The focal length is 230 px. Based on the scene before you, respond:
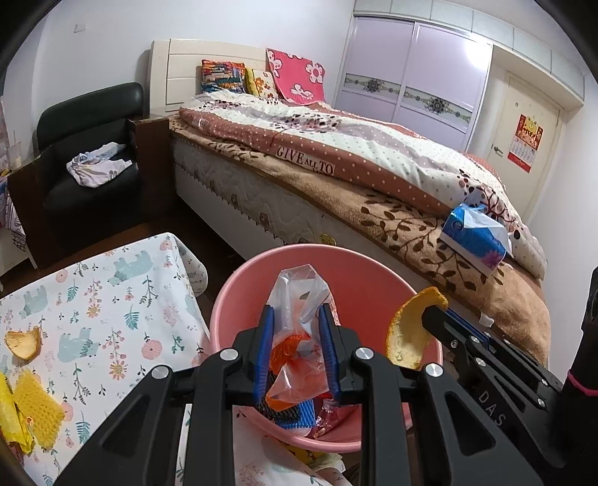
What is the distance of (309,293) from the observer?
123mm

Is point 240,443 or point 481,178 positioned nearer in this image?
point 240,443

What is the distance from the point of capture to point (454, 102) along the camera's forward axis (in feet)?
5.240

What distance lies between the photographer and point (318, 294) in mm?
124

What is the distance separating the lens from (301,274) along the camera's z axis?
0.136m

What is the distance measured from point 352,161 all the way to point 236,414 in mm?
504

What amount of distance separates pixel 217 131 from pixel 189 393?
0.885 meters

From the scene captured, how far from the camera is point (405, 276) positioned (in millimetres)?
426

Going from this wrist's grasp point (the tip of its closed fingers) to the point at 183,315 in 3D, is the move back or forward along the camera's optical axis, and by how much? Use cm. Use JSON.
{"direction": "forward", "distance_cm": 7.5}

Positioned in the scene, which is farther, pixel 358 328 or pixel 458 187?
pixel 458 187

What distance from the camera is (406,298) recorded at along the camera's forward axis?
0.814 feet

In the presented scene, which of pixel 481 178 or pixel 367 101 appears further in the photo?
pixel 367 101

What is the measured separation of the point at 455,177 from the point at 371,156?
0.659ft

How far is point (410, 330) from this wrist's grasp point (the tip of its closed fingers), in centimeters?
8.7

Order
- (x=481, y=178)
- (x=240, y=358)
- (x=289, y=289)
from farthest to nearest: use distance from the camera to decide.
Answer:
(x=481, y=178)
(x=289, y=289)
(x=240, y=358)

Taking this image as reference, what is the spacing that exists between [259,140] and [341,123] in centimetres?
25.8

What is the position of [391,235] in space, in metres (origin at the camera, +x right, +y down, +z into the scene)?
(0.179, -0.035, 0.415)

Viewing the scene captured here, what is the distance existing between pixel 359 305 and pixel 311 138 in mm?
458

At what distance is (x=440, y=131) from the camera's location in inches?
73.76

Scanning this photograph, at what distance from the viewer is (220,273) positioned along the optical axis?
89.9 centimetres

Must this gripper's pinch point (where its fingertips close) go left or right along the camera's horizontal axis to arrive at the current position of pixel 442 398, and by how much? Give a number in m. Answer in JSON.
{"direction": "right", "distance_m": 0.045}

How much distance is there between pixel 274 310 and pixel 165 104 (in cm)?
175.4

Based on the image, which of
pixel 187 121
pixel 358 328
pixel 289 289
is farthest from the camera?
pixel 187 121

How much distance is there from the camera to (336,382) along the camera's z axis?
6.9 centimetres

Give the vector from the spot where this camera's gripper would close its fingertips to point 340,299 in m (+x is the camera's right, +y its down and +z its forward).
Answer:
(0.057, 0.026, 0.169)

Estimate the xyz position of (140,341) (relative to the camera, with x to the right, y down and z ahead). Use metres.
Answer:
(-0.155, 0.086, 0.176)

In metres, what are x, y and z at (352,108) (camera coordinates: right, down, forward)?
(0.714, -1.884, 2.506)
